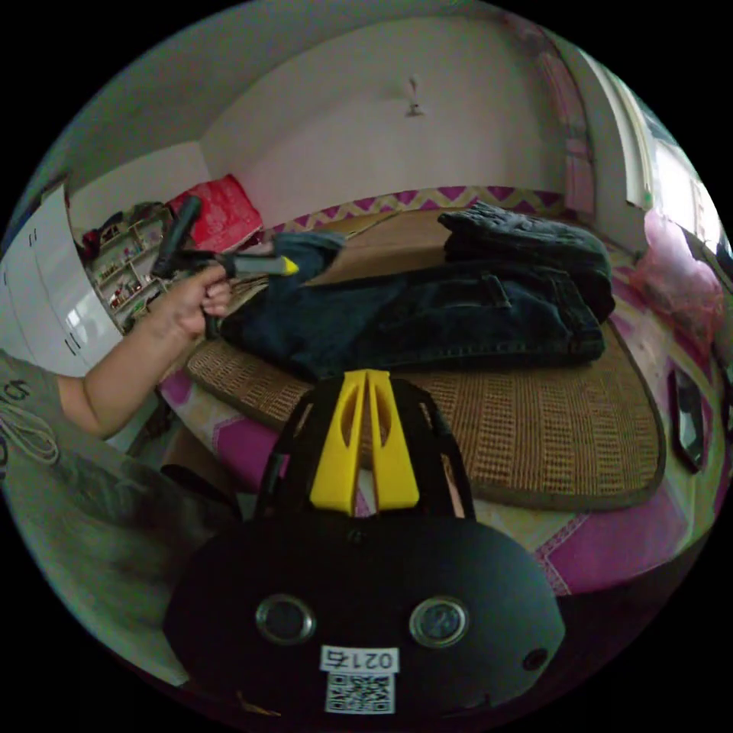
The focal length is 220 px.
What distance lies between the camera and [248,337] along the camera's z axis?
46.4 cm

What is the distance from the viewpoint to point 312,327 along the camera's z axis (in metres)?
0.430

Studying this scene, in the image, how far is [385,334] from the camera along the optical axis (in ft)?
1.177

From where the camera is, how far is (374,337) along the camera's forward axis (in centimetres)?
36.7

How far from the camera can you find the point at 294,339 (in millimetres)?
417

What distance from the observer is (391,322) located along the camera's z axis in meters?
0.373

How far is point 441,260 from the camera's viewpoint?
21.69 inches
